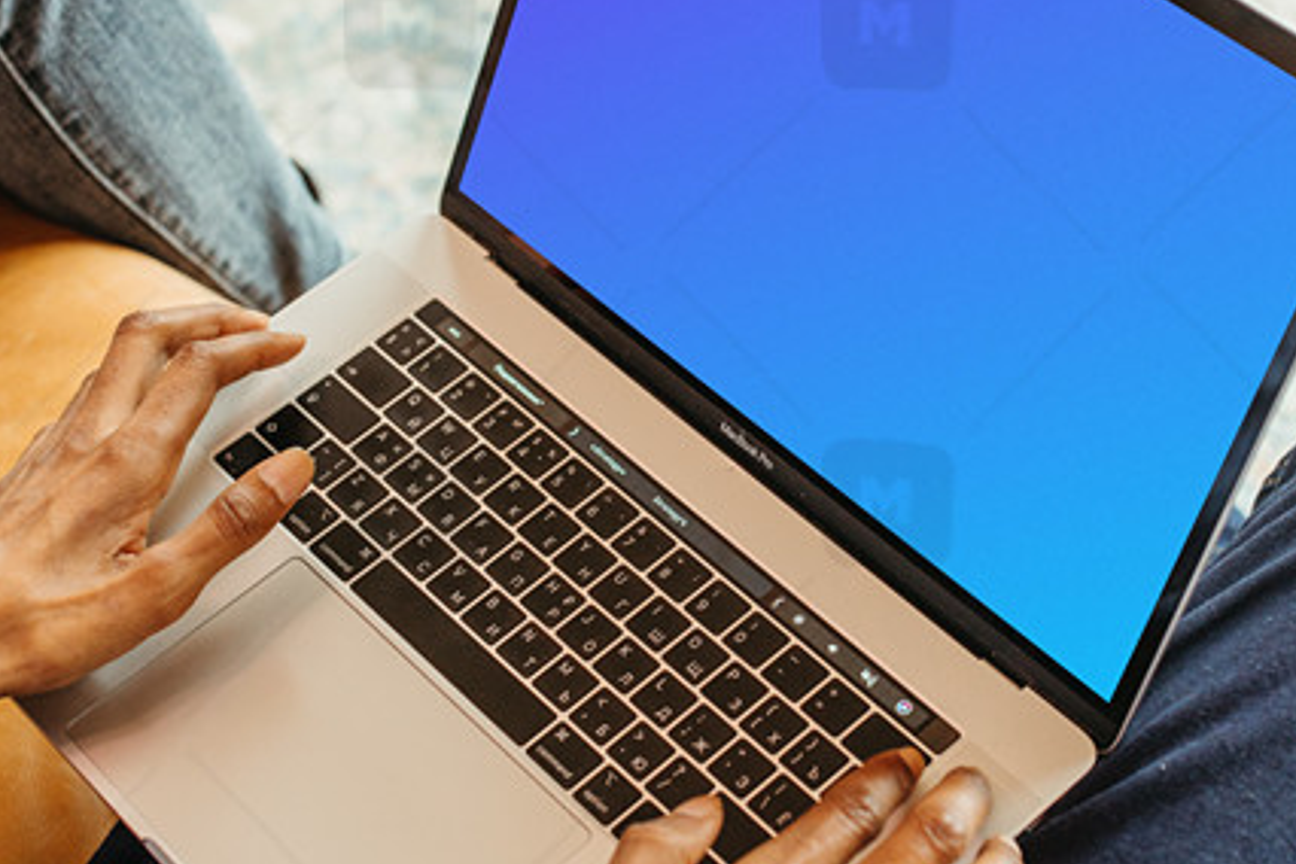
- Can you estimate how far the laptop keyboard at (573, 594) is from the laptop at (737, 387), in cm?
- around 8.9 cm
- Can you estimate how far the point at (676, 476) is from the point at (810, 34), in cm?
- around 16.0 cm
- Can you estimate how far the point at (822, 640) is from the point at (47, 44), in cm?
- around 40.1 cm
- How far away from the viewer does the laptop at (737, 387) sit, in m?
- around 1.109 m
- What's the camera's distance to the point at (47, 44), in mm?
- around 1247 mm
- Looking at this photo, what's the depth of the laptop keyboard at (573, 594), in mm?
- around 1100 mm
